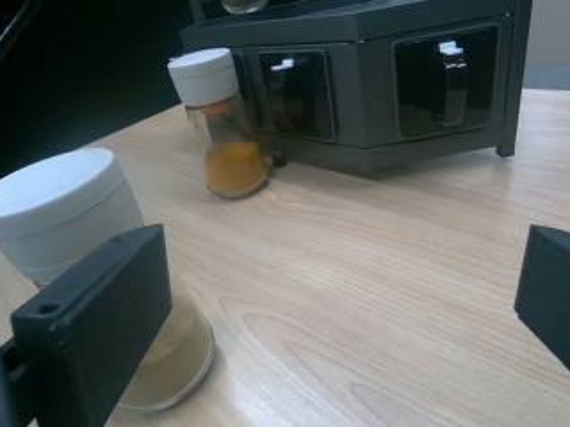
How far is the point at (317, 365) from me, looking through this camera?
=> 8.2 in
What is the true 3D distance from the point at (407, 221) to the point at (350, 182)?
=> 3.4 in
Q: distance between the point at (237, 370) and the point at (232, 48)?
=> 12.1 in
